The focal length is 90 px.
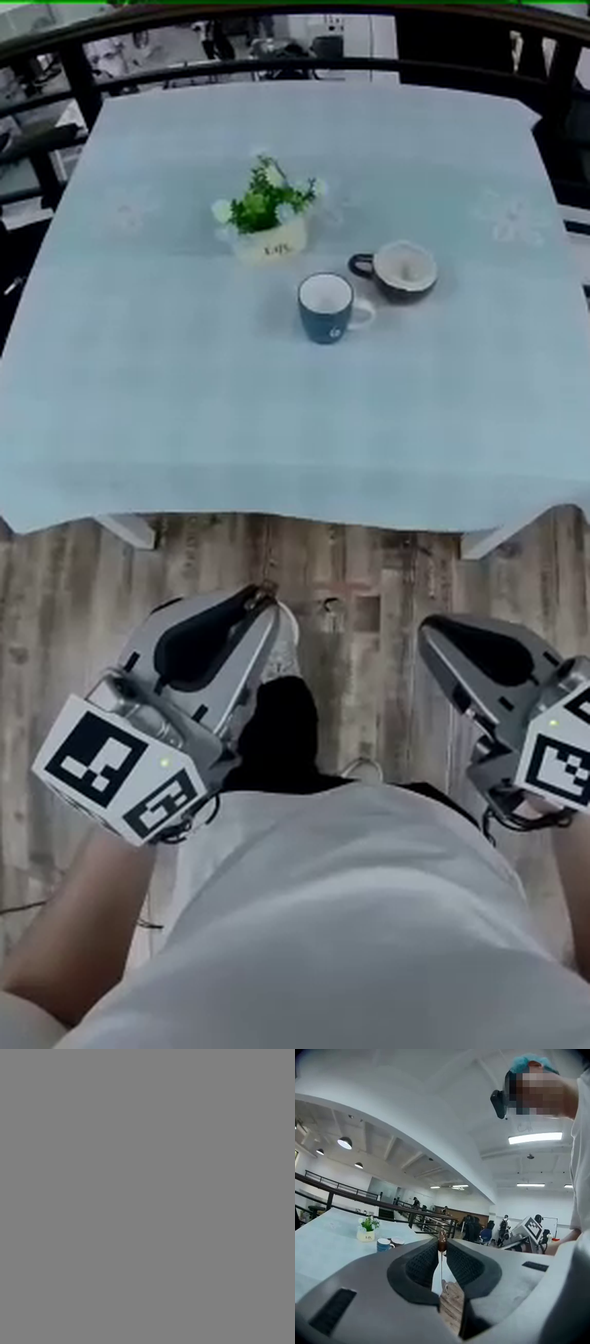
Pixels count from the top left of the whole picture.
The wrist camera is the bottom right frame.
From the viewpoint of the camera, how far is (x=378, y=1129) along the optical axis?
2.692 m

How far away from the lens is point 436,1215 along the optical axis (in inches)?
73.20

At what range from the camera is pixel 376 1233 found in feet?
2.028

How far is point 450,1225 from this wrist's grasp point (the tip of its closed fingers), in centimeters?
235.8

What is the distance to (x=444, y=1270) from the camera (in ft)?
1.473

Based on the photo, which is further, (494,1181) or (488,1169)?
(494,1181)

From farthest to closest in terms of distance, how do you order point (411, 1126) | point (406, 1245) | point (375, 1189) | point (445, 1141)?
point (375, 1189) > point (445, 1141) > point (411, 1126) > point (406, 1245)

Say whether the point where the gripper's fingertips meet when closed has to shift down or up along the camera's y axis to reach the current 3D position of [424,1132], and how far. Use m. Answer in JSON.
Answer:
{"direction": "up", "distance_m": 1.331}

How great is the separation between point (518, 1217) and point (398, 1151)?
7.460 metres

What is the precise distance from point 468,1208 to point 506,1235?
5.394 m

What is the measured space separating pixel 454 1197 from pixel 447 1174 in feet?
5.656

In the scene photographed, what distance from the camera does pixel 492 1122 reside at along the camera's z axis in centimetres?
181.4

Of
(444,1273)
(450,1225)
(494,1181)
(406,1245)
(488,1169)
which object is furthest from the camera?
(494,1181)

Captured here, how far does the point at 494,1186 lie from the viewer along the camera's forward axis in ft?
14.467

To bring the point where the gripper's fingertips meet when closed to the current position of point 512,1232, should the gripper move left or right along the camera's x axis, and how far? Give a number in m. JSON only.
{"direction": "right", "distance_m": 0.196}

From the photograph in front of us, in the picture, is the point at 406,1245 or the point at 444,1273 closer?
the point at 406,1245

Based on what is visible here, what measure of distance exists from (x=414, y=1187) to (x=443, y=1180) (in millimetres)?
2142

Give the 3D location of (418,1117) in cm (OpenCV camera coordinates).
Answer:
(-48.3, -161.2, 137.0)

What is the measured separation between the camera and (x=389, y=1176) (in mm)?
5301

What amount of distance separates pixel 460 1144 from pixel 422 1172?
3.985 meters

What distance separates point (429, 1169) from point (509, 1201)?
518.5cm

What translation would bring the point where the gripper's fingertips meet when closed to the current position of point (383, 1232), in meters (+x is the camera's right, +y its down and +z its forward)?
(-0.572, 0.290, 0.587)

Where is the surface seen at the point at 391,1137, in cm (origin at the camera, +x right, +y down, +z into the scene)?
(-233.3, -274.0, 318.8)

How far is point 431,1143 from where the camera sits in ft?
5.357

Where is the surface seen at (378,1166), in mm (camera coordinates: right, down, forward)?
(-4189, -1939, 4764)

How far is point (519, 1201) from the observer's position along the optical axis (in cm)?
375.7

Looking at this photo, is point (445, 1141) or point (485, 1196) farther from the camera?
point (485, 1196)
